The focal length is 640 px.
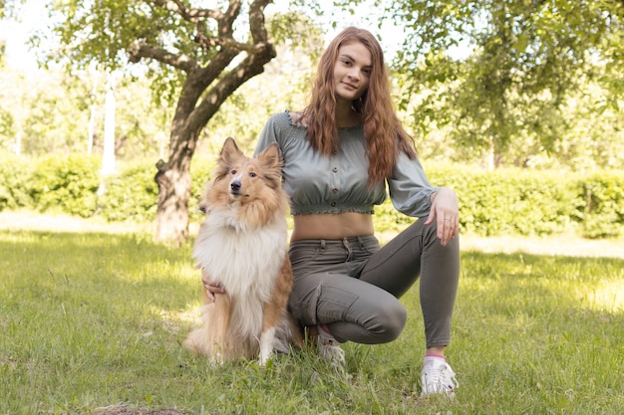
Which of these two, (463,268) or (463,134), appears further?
(463,134)

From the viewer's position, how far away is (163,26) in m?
11.8

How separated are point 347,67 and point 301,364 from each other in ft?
5.88

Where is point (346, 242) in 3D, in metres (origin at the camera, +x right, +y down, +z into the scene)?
(0.21, 0.21, 3.91)

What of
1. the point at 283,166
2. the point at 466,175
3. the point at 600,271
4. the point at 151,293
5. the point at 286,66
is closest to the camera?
the point at 283,166

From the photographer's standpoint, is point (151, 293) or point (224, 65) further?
point (224, 65)

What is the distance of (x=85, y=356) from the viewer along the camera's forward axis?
3895 mm

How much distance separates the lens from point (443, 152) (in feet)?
104

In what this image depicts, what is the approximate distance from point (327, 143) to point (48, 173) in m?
17.5

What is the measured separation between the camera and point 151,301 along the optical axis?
621cm

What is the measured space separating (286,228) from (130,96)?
91.3 feet

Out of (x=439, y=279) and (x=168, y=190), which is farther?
(x=168, y=190)

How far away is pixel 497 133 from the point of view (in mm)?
10898

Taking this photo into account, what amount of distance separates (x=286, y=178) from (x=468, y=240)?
41.4 ft

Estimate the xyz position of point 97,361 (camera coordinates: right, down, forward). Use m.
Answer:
(-1.31, 0.94, 3.89)

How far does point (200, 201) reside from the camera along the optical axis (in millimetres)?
3996

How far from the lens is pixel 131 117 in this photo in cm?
3062

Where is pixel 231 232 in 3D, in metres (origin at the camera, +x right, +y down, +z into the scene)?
(-0.47, 0.15, 3.78)

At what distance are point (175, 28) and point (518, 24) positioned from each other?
19.7 feet

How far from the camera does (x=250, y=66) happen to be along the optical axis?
34.6 ft

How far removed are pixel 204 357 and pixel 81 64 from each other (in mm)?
9890

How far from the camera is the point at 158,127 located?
29328 millimetres

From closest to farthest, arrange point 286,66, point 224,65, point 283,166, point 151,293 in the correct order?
point 283,166 < point 151,293 < point 224,65 < point 286,66
